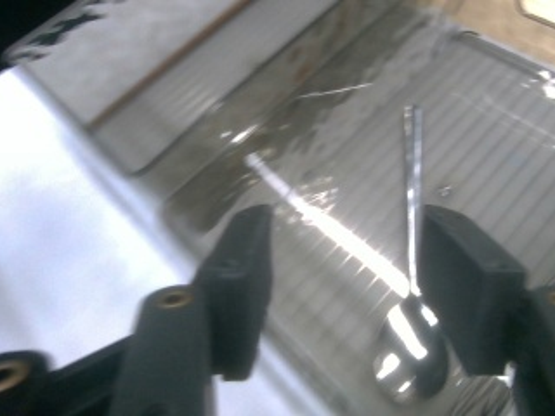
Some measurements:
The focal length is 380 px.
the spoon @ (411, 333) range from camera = 0.19m
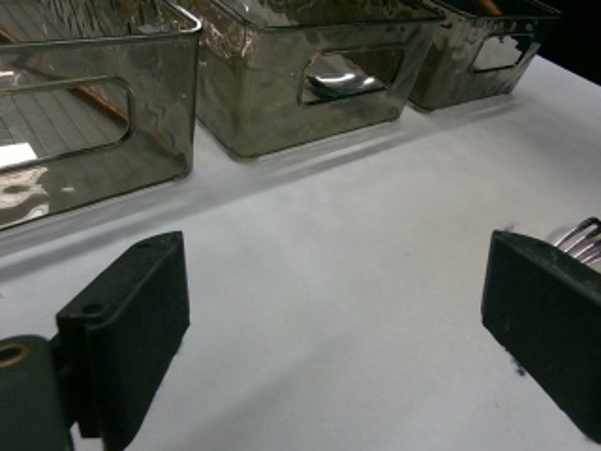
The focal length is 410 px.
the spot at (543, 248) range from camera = 0.08m
